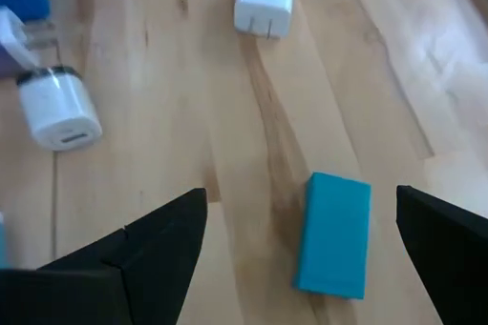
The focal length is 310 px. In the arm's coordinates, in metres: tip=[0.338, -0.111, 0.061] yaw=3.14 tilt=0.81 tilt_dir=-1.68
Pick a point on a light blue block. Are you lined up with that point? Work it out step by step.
Light blue block: at (335, 233)
Where the gripper would land, going straight down: (282, 241)
Error right in the picture ≈ 0.028 m
Error up in the picture ≈ 0.002 m
Picture right, in the arm's axes = (cos(yaw), sin(yaw)) = (cos(3.14), sin(3.14)) = (-1.000, 0.002)
Picture up, in the arm's axes = (-sin(yaw), cos(yaw)) = (-0.002, -1.000)
Move = error right × picture right + error up × picture up = 0.028 × (-1.000, 0.002) + 0.002 × (-0.002, -1.000) = (-0.028, -0.002) m
Target = tip + move = (0.338, -0.111) + (-0.028, -0.002) = (0.310, -0.113) m
Distance to move = √((-0.028)² + (-0.002)²) = 0.028 m
Lined up (within 0.02 m)? 0.028 ≥ 0.02, so no
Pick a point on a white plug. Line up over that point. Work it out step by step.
White plug: at (263, 6)
Where the gripper would land, going straight down: (282, 241)
Error right in the picture ≈ -0.016 m
Error up in the picture ≈ 0.147 m
Picture right, in the arm's axes = (cos(yaw), sin(yaw)) = (cos(3.14), sin(3.14)) = (-1.000, 0.002)
Picture up, in the arm's axes = (-sin(yaw), cos(yaw)) = (-0.002, -1.000)
Move = error right × picture right + error up × picture up = -0.016 × (-1.000, 0.002) + 0.147 × (-0.002, -1.000) = (0.016, -0.147) m
Target = tip + move = (0.338, -0.111) + (0.016, -0.147) = (0.354, -0.258) m
Distance to move = √(0.016² + (-0.147)²) = 0.148 m
Already lined up (within 0.02 m)? 0.148 ≥ 0.02, so no
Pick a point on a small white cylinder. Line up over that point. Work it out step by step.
Small white cylinder: at (59, 111)
Where the gripper would land, going straight down: (282, 241)
Error right in the picture ≈ -0.119 m
Error up in the picture ≈ 0.056 m
Picture right, in the arm's axes = (cos(yaw), sin(yaw)) = (cos(3.14), sin(3.14)) = (-1.000, 0.002)
Picture up, in the arm's axes = (-sin(yaw), cos(yaw)) = (-0.002, -1.000)
Move = error right × picture right + error up × picture up = -0.119 × (-1.000, 0.002) + 0.056 × (-0.002, -1.000) = (0.119, -0.056) m
Target = tip + move = (0.338, -0.111) + (0.119, -0.056) = (0.457, -0.167) m
Distance to move = √(0.119² + (-0.056)²) = 0.132 m
Already lined up (within 0.02 m)? 0.132 ≥ 0.02, so no
